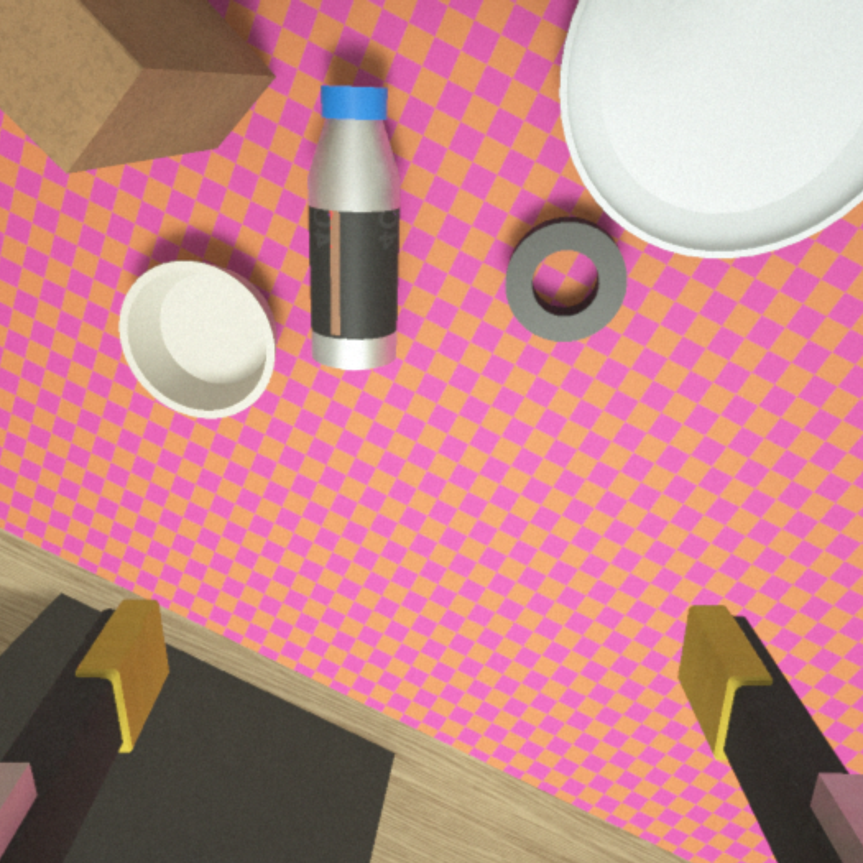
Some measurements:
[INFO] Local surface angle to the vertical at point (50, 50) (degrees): 90 degrees
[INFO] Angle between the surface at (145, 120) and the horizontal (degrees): 90 degrees
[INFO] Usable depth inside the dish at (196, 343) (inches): 1.0 in
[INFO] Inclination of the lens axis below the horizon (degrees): 65 degrees
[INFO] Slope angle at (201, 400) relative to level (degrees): 75 degrees
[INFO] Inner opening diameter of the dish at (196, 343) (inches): 3.0 in
